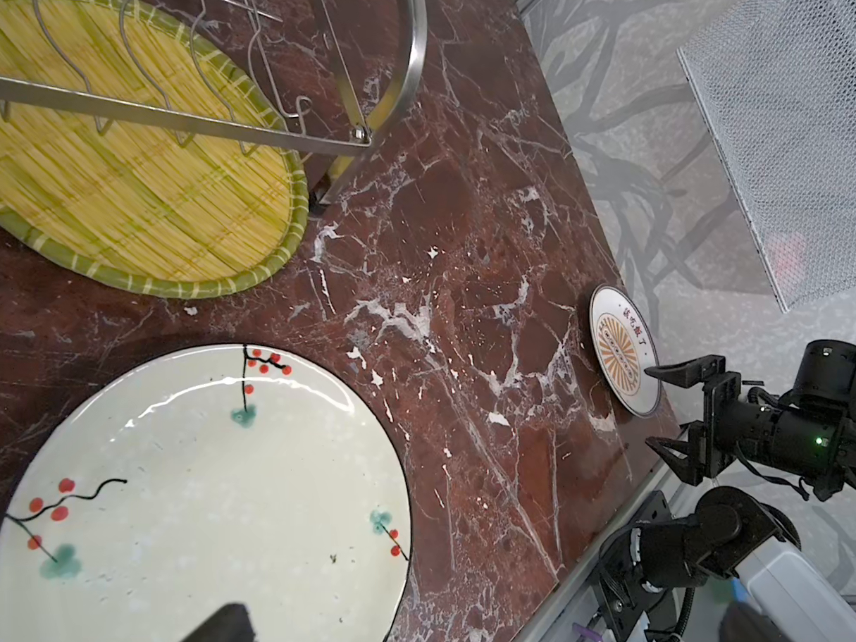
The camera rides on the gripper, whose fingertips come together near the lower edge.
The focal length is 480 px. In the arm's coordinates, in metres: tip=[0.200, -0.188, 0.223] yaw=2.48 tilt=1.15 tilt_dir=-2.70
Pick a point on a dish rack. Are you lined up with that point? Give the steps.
Dish rack: at (359, 145)
Going straight down, the gripper lands at: (164, 635)
Offset right in the picture ~ 0.014 m
Offset up in the picture ~ 0.250 m
Picture right, in the arm's axes = (cos(yaw), sin(yaw)) = (cos(2.48), sin(2.48)) = (-0.789, 0.614)
Picture up, in the arm's axes = (-sin(yaw), cos(yaw)) = (-0.614, -0.789)
Move = offset right * picture right + offset up * picture up = 0.014 * (-0.789, 0.614) + 0.250 * (-0.614, -0.789) = (-0.165, -0.189) m
Target = tip + move = (0.200, -0.188) + (-0.165, -0.189) = (0.035, -0.377) m
Length of the move = sqrt((-0.165)**2 + (-0.189)**2) = 0.251 m
Lined up (within 0.02 m)? 0.251 >= 0.02, so no
